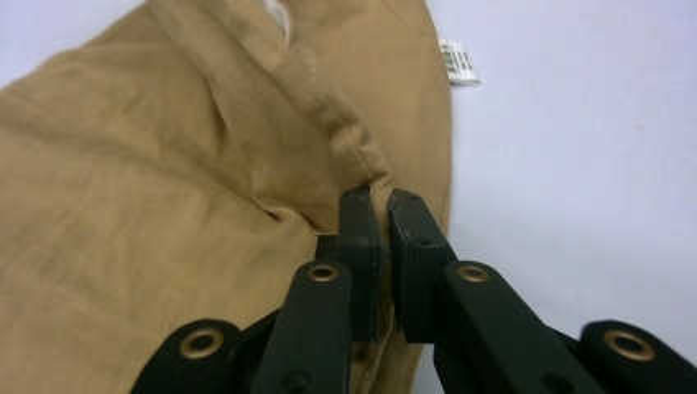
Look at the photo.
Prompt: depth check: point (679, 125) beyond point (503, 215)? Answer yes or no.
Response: yes

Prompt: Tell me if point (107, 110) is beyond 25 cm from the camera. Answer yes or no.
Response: no

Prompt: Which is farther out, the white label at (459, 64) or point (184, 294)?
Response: the white label at (459, 64)

